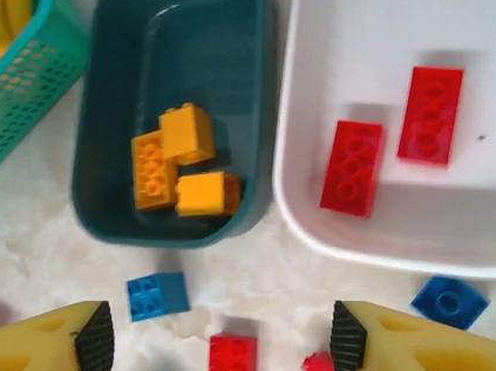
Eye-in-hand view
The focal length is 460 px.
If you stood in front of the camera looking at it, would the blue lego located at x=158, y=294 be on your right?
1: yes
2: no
1
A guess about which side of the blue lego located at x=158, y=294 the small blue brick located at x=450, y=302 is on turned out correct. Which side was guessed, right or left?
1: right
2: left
1
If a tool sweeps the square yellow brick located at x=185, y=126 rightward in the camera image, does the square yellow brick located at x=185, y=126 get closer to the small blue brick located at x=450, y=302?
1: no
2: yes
2
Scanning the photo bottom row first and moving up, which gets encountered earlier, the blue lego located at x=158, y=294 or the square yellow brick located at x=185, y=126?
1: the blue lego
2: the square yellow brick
1
